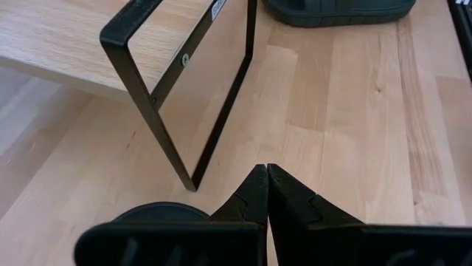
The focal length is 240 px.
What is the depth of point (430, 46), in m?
0.378
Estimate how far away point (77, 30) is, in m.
0.131
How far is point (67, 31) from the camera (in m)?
0.130
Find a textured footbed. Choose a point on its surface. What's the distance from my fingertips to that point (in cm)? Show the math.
Where the fingertips would meet: at (260, 177), depth ≈ 11.0 cm
Textured footbed: at (293, 17), depth ≈ 36.3 cm
Ahead = object depth − fingertip depth = 36.3 − 11.0 = 25.3 cm
Right of the fingertips ≈ 7.5 cm
Down from the fingertips ≈ -19.9 cm
Straight-line distance = √(ahead² + right² + down²) = √(25.3² + 7.5² + (-19.9)²) = 33.1 cm
